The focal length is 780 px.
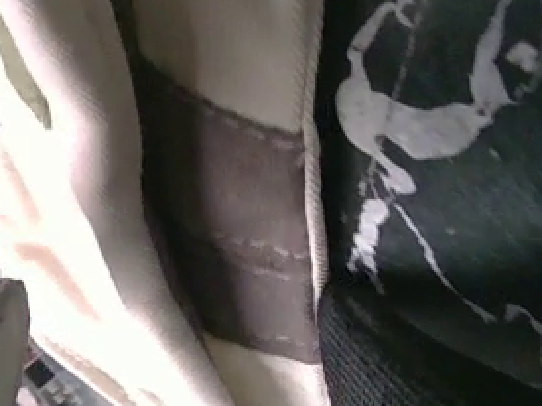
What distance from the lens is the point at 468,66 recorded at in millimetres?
89

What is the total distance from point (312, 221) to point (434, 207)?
23mm

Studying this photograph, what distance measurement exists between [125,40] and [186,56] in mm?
14

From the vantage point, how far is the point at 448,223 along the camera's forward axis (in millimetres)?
111

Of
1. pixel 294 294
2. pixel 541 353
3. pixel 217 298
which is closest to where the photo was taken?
pixel 541 353

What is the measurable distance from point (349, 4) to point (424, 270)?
0.152 feet

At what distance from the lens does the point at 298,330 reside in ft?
0.508

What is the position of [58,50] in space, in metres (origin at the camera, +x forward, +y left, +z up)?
(0.109, 0.031, 0.022)

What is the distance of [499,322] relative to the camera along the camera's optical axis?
11.7cm

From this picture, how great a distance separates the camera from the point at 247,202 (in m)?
0.135

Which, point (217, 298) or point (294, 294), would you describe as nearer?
point (294, 294)

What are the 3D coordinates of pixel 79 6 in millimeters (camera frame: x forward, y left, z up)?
(108, 27, 28)

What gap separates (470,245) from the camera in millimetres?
110

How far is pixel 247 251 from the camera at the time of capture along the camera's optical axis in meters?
0.147

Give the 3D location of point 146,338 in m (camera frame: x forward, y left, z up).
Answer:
(0.162, 0.026, -0.028)

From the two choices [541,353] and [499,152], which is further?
[541,353]

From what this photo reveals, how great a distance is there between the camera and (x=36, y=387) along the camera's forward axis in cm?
86.8

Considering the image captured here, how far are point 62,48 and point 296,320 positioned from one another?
72mm

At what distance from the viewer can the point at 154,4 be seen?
0.372 ft

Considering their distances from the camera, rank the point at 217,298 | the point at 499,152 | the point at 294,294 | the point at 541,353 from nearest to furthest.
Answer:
the point at 499,152 < the point at 541,353 < the point at 294,294 < the point at 217,298

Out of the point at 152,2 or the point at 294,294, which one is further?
the point at 294,294

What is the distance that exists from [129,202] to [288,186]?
0.101ft
